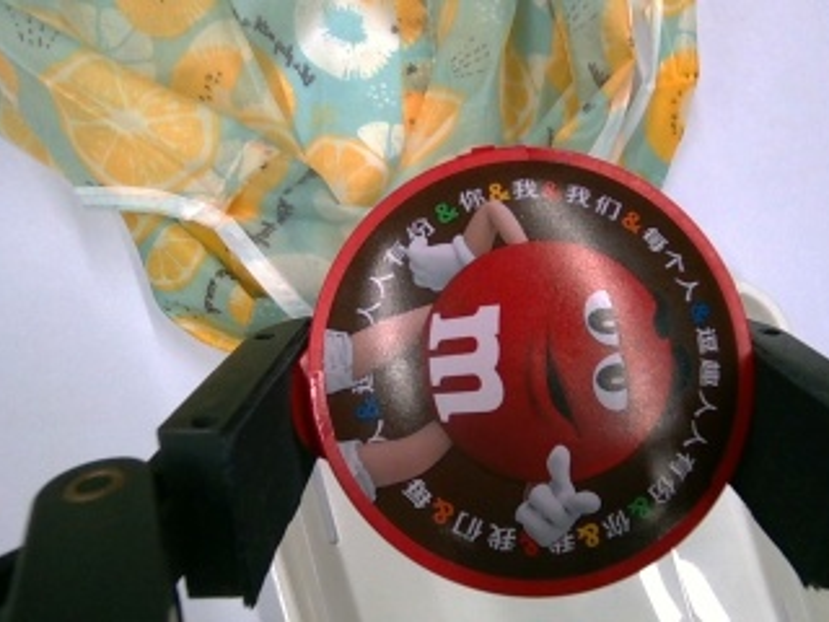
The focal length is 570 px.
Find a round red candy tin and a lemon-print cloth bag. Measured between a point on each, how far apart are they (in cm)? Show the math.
Round red candy tin: pixel (529, 358), depth: about 8.2 cm
Lemon-print cloth bag: pixel (304, 110), depth: about 23.5 cm
Offset across the image: about 11.9 cm
Depth offset = 23.5 - 8.2 = 15.3 cm
Total distance = sqrt(offset across the image^2 + depth offset^2) = sqrt(11.9^2 + 15.3^2) = 19.4 cm
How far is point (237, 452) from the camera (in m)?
0.066
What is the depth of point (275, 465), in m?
0.077
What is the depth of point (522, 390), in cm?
8.2
